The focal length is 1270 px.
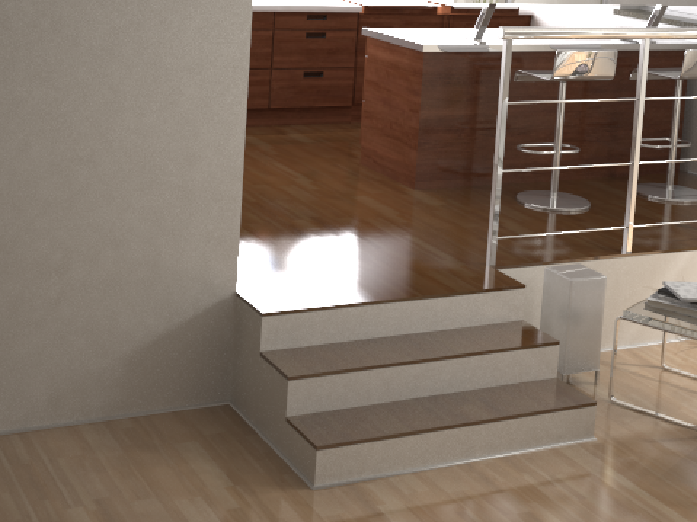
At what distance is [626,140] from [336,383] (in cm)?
334

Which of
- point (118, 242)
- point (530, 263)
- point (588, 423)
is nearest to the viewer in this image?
point (118, 242)

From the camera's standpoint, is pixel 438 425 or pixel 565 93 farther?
pixel 565 93

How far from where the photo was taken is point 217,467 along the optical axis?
15.5 ft

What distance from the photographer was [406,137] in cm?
693

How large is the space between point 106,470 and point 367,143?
3.18 meters

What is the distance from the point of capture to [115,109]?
465 cm

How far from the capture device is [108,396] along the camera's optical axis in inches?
196

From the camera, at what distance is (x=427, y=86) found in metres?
6.76

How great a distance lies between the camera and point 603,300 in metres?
5.60

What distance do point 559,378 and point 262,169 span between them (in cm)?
220

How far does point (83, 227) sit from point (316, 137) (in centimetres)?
348

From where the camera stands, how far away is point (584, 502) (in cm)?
468

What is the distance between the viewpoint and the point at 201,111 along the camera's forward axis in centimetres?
481

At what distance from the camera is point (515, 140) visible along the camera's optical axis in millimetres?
7138

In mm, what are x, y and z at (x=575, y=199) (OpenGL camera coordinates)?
(1200, 328, -6861)

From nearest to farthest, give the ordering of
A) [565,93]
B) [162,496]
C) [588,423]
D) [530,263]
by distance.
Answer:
[162,496], [588,423], [530,263], [565,93]

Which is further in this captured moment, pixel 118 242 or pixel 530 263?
pixel 530 263

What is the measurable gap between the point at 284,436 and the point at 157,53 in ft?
4.81

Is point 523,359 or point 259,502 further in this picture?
point 523,359

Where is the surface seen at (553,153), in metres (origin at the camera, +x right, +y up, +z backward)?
(1.08, 0.57, -6.77)

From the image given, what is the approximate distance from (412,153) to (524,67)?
81 centimetres

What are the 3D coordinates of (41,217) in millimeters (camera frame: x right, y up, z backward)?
(-1113, 156, -4643)
